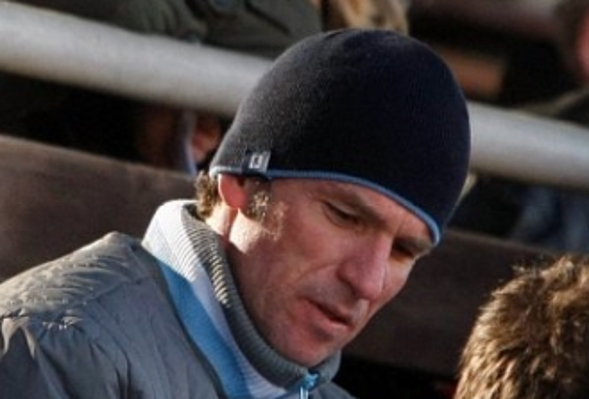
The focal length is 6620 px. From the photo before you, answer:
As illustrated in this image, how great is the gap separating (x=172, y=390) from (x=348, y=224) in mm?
427

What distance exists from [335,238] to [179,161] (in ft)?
6.39

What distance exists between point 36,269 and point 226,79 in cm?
142

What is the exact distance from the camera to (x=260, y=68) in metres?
9.34

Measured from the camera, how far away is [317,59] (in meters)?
8.04

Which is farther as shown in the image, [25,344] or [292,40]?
[292,40]

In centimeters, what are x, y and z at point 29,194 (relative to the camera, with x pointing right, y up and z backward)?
(-36, 1, -904)

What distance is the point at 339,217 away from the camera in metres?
7.97

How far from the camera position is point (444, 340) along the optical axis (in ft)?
33.0

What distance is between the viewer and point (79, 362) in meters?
7.44

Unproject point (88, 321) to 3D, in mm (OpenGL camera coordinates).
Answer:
(-234, -138, -7527)

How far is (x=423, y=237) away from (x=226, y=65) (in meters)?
1.24

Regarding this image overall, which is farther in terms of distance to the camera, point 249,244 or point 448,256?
point 448,256

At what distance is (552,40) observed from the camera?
15.2 metres

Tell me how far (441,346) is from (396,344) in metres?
0.11

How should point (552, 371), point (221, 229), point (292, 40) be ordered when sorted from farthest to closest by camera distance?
point (292, 40)
point (221, 229)
point (552, 371)

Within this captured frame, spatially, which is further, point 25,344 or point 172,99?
point 172,99

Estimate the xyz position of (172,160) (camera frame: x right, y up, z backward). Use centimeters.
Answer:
(-18, 6, -990)

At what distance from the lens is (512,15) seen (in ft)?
56.8

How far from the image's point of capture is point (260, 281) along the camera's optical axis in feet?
25.9

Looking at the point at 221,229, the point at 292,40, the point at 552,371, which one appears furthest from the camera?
the point at 292,40

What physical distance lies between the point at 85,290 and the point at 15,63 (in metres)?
1.28

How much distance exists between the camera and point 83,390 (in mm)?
7433
